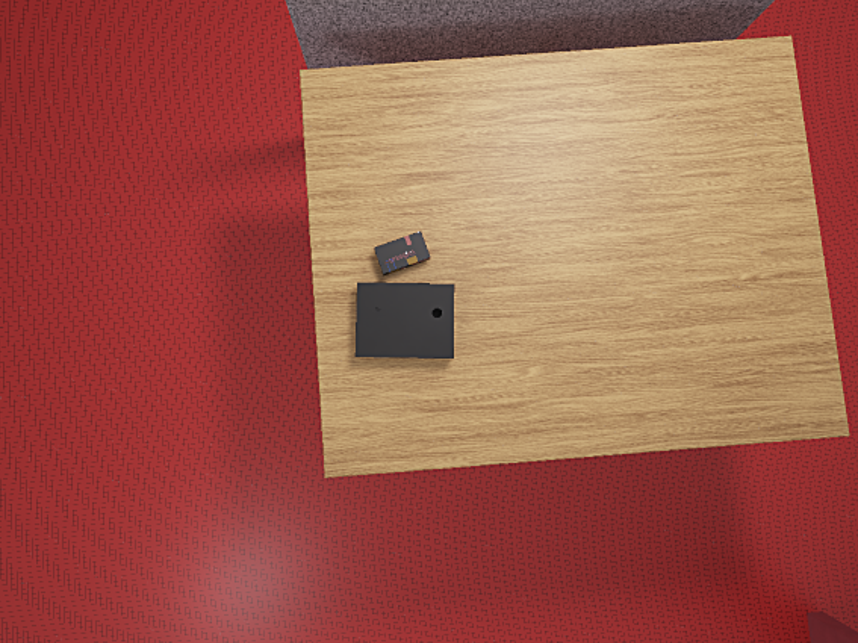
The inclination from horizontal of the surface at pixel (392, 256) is 0 degrees.
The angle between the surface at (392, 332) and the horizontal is 0 degrees.
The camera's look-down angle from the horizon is 85 degrees.
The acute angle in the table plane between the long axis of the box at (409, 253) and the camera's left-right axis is 20 degrees.
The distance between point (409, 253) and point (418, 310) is 12 cm.
